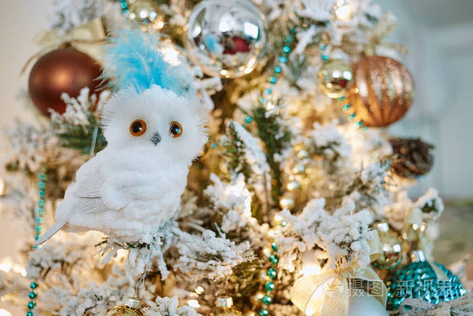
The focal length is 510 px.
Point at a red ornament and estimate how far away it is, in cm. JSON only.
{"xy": [61, 78], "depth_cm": 51.2}
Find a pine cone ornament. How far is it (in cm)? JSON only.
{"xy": [411, 157], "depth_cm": 60.9}
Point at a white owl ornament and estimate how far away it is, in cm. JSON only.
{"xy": [136, 146], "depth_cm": 41.8}
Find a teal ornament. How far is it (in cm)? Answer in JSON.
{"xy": [421, 285], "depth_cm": 47.2}
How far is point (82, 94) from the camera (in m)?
0.502
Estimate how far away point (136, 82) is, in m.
0.429
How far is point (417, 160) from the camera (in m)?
0.605
